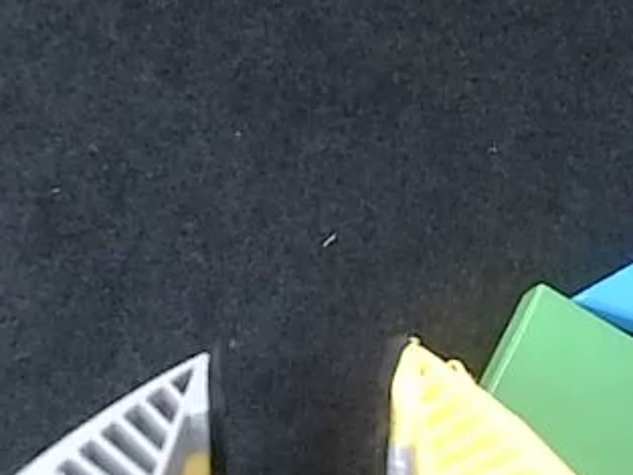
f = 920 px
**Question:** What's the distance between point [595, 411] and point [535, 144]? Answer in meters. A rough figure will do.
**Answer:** 0.06 meters

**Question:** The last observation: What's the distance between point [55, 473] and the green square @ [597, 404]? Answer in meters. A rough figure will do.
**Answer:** 0.10 meters

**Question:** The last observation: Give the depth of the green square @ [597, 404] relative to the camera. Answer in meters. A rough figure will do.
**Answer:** 0.16 meters

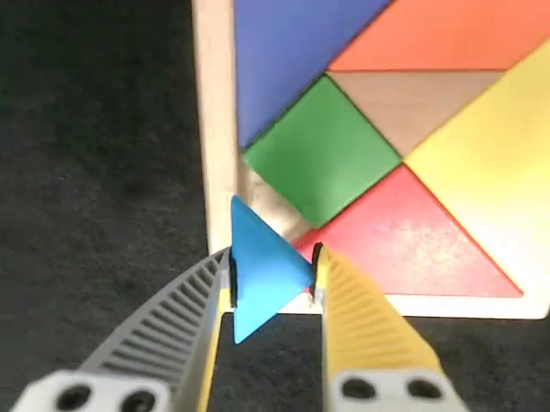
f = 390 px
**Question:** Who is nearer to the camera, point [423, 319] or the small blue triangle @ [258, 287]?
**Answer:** The small blue triangle @ [258, 287]

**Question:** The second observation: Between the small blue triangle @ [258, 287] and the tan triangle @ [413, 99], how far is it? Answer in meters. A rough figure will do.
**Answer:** 0.07 meters

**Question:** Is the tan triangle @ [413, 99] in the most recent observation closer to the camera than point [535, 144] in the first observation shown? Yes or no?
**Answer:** Yes

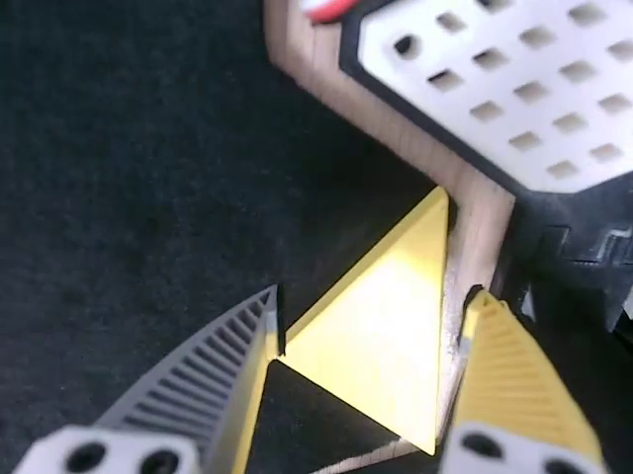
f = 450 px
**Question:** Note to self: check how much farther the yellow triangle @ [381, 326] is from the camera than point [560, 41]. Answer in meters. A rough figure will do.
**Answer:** 0.05 meters

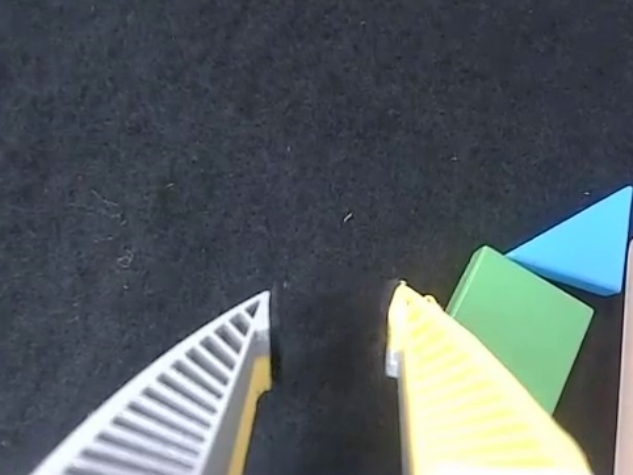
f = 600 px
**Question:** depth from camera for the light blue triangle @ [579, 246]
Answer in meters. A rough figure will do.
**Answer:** 0.17 meters

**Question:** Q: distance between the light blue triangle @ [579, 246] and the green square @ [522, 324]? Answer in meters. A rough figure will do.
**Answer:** 0.03 meters

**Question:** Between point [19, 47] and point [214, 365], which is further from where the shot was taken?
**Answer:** Point [19, 47]

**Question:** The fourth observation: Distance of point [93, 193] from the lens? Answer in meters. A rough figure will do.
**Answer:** 0.17 meters

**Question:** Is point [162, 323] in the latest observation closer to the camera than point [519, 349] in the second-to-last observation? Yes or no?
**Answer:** No

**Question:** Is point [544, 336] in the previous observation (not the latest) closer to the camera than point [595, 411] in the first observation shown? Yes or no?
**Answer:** Yes

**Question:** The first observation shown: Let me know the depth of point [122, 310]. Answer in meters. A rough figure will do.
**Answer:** 0.16 meters

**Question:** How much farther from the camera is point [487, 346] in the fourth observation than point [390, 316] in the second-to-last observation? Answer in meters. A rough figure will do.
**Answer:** 0.03 meters

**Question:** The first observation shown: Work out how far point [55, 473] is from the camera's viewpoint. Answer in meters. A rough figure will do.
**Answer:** 0.10 meters

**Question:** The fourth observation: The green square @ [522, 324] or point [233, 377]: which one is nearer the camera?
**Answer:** Point [233, 377]

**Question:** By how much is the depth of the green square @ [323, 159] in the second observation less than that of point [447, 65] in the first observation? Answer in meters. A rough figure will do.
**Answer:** 0.07 meters

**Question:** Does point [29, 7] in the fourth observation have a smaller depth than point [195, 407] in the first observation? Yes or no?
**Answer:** No

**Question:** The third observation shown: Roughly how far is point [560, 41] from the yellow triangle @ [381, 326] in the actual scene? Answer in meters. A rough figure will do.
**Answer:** 0.08 meters

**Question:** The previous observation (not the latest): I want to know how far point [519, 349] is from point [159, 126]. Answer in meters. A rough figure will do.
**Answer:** 0.10 meters

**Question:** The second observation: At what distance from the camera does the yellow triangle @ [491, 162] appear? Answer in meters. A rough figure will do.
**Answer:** 0.12 meters

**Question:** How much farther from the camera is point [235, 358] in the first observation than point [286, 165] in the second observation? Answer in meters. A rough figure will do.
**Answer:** 0.04 meters

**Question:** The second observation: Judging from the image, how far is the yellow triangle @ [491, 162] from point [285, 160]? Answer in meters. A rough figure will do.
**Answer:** 0.06 meters

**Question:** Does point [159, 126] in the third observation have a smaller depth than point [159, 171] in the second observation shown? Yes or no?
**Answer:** Yes

